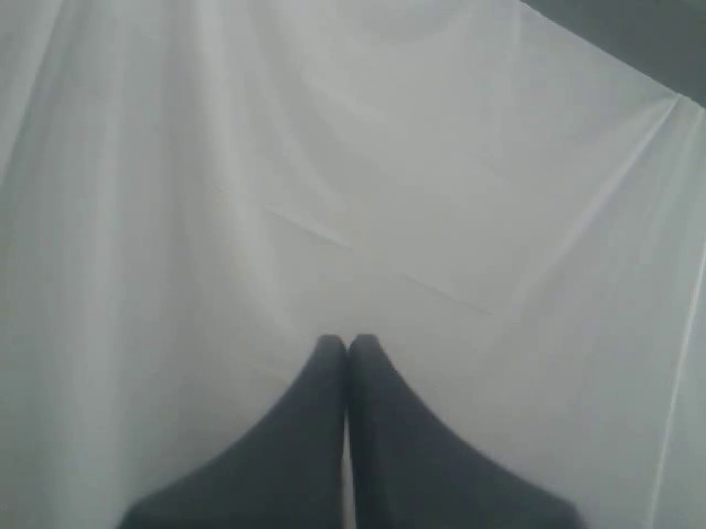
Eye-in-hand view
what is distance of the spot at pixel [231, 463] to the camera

approximately 6.6 centimeters

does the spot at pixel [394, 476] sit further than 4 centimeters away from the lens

yes

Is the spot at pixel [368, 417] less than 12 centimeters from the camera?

yes

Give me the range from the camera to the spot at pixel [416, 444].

approximately 7.3 centimeters

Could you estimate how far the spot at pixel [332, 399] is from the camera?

approximately 8.7 centimeters

